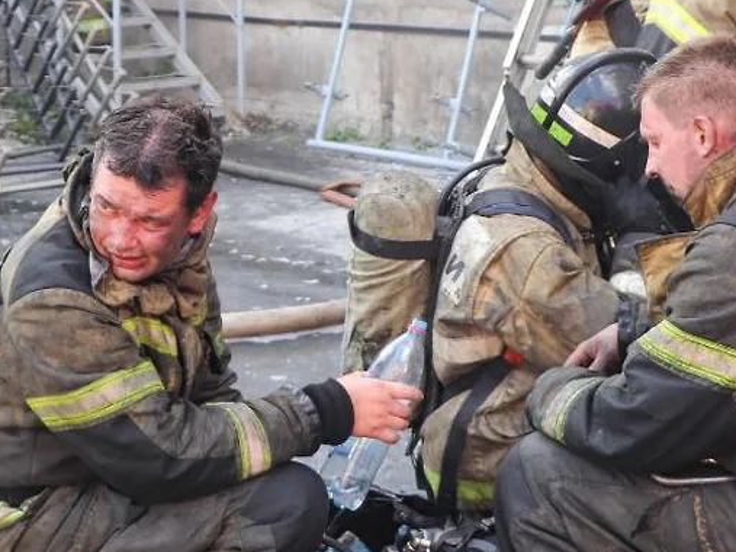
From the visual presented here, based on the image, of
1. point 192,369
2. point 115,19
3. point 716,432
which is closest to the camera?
point 716,432

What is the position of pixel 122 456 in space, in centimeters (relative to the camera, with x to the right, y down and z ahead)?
(-46, 34, 290)

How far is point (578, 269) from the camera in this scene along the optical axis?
3.26m

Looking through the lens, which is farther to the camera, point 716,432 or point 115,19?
point 115,19

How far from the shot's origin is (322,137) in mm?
9843

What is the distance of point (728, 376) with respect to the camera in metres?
2.62

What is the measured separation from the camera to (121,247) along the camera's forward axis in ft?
9.52

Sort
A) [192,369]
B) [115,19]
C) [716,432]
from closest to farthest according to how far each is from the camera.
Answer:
[716,432], [192,369], [115,19]

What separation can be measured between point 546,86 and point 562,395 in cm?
86

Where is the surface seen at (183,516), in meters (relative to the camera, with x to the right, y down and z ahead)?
(-0.36, 0.47, 3.05)

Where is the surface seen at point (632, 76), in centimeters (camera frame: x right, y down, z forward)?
(57, -43, 334)

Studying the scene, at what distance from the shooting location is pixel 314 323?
229 inches

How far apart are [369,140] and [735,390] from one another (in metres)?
7.42

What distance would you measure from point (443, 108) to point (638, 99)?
6.47m

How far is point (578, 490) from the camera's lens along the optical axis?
2922 mm

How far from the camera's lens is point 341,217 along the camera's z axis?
7.95 metres

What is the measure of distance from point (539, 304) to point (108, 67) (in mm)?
6996

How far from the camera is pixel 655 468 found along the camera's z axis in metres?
2.79

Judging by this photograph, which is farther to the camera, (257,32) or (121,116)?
(257,32)

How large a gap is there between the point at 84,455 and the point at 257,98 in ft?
25.8

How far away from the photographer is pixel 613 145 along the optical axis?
3.33 metres

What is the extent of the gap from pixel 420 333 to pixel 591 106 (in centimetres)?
66
